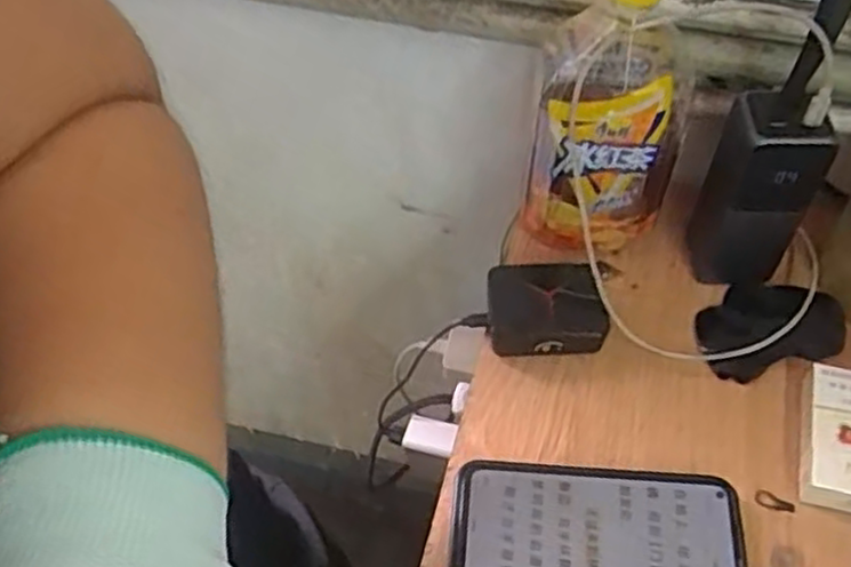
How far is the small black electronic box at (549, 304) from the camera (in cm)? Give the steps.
Opposite edges: (486, 317), (609, 317)
Real size ≈ 8.1 cm
Apparent size = 609 − 486 = 123 px
Focal length ≈ 820 px
Distance = focal length × real size ÷ apparent size = 820 × 8.1 ÷ 123 = 54.0 cm
